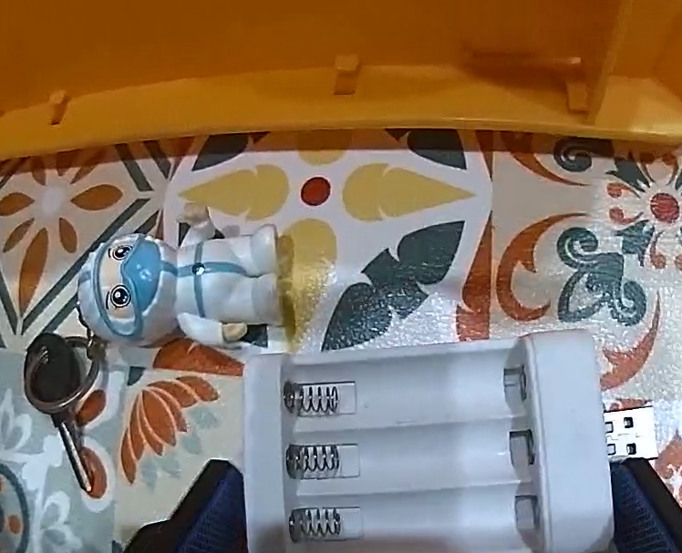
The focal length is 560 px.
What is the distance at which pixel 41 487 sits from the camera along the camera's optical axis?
136mm

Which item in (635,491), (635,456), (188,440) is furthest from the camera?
(188,440)

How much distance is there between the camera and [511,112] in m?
0.127

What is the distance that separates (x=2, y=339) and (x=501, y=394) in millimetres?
149

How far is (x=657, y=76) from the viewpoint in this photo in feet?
0.397

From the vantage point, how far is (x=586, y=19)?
0.356ft

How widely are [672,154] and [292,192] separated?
0.105 m

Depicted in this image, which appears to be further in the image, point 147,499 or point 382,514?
point 147,499

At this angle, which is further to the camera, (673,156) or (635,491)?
(673,156)

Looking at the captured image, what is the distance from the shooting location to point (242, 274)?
12.8 cm

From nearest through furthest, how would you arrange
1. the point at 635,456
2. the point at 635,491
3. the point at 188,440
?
the point at 635,491, the point at 635,456, the point at 188,440

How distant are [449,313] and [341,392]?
0.032 meters

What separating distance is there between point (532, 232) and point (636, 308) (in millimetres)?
32

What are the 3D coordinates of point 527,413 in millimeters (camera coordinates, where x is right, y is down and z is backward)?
(37, 28, -107)

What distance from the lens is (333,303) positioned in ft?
0.448

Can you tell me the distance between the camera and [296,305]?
138mm

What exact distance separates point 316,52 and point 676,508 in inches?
5.17

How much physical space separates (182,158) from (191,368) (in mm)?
64

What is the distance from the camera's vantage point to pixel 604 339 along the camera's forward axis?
12.0 centimetres

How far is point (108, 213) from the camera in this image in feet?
0.530

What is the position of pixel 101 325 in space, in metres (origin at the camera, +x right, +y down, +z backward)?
(-0.057, 0.010, -0.124)

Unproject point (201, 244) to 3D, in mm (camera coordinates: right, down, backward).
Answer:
(-33, -8, -129)

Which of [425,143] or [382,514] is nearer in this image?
[382,514]
